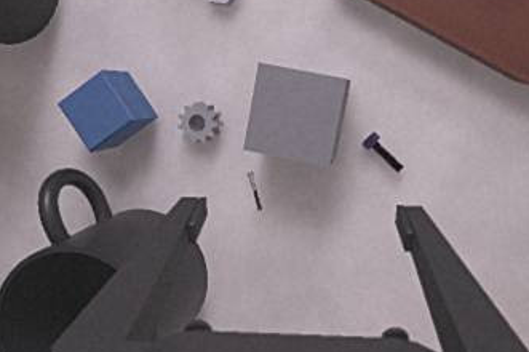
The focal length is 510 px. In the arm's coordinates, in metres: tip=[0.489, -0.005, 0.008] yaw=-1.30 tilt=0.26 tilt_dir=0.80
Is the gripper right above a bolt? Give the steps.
Bolt: pixel (381, 151)
Spot straight below the gripper: (328, 165)
Offset right in the image ≈ 0.028 m
Offset up in the image ≈ 0.005 m
Image right, in the arm's axes = (cos(yaw), sin(yaw)) = (cos(-1.30), sin(-1.30)) = (0.267, -0.964)
Image up, in the arm's axes = (-sin(yaw), cos(yaw)) = (0.964, 0.267)
Move = offset right × image right + offset up × image up = 0.028 × (0.267, -0.964) + 0.005 × (0.964, 0.267) = (0.012, -0.026) m
Target = tip + move = (0.489, -0.005) + (0.012, -0.026) = (0.501, -0.031) m
Length of the move = √(0.012² + (-0.026)²) = 0.029 m
Lined up (within 0.02 m)? 0.029 ≥ 0.02, so no
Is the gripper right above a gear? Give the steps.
Gear: pixel (192, 127)
Spot straight below the gripper: (328, 165)
Offset right in the image ≈ -0.087 m
Offset up in the image ≈ 0.013 m
Image right, in the arm's axes = (cos(yaw), sin(yaw)) = (cos(-1.30), sin(-1.30)) = (0.267, -0.964)
Image up, in the arm's axes = (-sin(yaw), cos(yaw)) = (0.964, 0.267)
Move = offset right × image right + offset up × image up = -0.087 × (0.267, -0.964) + 0.013 × (0.964, 0.267) = (-0.011, 0.087) m
Target = tip + move = (0.489, -0.005) + (-0.011, 0.087) = (0.478, 0.082) m
Length of the move = √((-0.011)² + 0.087²) = 0.088 m
Lined up (within 0.02 m)? 0.088 ≥ 0.02, so no
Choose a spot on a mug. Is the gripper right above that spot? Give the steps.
Mug: pixel (75, 279)
Spot straight below the gripper: (328, 165)
Offset right in the image ≈ -0.162 m
Offset up in the image ≈ -0.090 m
Image right, in the arm's axes = (cos(yaw), sin(yaw)) = (cos(-1.30), sin(-1.30)) = (0.267, -0.964)
Image up, in the arm's axes = (-sin(yaw), cos(yaw)) = (0.964, 0.267)
Move = offset right × image right + offset up × image up = -0.162 × (0.267, -0.964) + (-0.090) × (0.964, 0.267) = (-0.130, 0.132) m
Target = tip + move = (0.489, -0.005) + (-0.130, 0.132) = (0.359, 0.127) m
Length of the move = √((-0.130)² + 0.132²) = 0.185 m
Lined up (within 0.02 m)? 0.185 ≥ 0.02, so no
